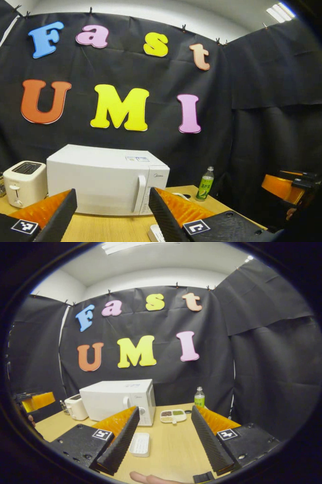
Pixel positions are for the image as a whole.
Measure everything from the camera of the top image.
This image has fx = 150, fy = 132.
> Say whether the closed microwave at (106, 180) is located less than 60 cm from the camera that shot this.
yes
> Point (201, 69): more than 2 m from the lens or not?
no
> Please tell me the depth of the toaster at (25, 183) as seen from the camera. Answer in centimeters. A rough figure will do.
29
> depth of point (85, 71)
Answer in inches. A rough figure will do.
32
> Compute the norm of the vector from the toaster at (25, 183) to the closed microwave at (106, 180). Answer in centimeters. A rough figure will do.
27
